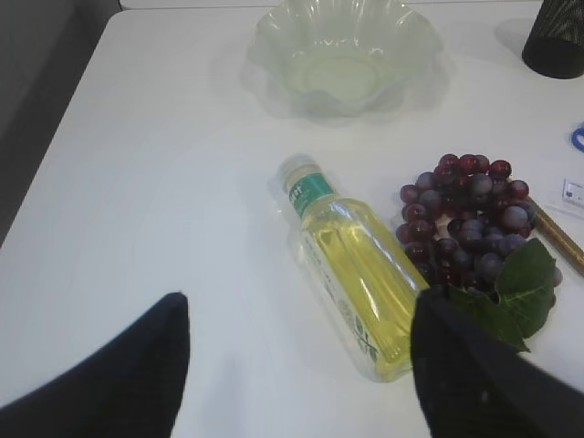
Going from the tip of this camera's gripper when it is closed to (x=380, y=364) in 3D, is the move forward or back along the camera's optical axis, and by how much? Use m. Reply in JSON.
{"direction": "forward", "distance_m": 0.183}

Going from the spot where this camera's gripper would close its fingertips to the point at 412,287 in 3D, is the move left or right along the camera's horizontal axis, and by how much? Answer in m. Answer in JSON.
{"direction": "right", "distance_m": 0.083}

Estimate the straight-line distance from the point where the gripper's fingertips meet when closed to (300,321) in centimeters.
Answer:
25.6

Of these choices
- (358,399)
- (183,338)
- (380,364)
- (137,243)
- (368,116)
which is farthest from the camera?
(368,116)

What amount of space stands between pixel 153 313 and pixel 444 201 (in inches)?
13.52

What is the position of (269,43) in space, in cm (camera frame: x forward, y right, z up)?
(54.5, -2.7, 19.5)

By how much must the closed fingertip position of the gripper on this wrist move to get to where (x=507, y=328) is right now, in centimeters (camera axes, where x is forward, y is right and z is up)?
(18.3, 14.2, -5.2)

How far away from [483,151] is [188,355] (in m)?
0.439

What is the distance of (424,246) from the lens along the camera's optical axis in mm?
375

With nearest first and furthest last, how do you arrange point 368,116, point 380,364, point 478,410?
point 478,410
point 380,364
point 368,116

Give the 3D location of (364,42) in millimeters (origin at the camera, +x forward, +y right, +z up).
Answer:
(581, 93, 209)

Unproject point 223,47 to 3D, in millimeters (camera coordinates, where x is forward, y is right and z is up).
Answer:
(613, -94, 213)

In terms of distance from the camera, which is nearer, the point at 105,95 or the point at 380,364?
the point at 380,364

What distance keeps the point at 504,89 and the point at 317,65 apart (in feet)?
0.746

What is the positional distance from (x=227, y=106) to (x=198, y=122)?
42mm

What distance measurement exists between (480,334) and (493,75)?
540 mm

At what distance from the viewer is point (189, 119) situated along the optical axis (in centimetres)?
52.7

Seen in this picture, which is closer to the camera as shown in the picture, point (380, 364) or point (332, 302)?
point (380, 364)

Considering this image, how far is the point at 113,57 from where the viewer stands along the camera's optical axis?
0.606m

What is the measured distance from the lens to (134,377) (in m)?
0.083

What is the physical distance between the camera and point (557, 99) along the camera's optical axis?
526 mm

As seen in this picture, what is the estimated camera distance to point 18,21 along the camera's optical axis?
58.5cm

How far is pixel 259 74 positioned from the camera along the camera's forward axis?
0.574m

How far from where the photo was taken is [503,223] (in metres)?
0.360

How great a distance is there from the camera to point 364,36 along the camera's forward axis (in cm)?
58.0

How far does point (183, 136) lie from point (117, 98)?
0.116 metres
